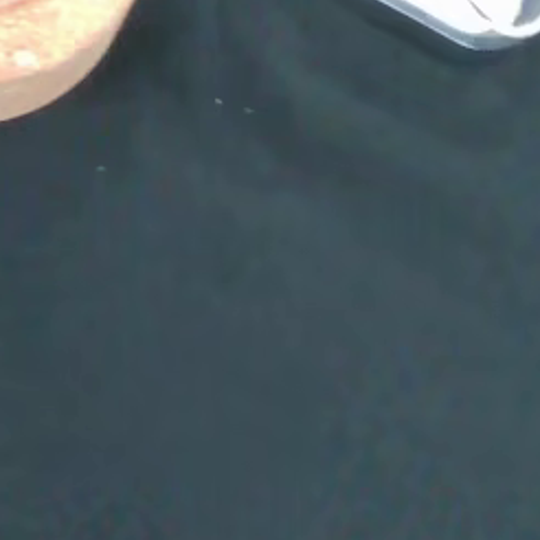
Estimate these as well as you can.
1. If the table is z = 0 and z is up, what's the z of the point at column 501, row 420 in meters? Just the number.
0.000
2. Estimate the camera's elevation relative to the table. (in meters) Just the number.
0.267
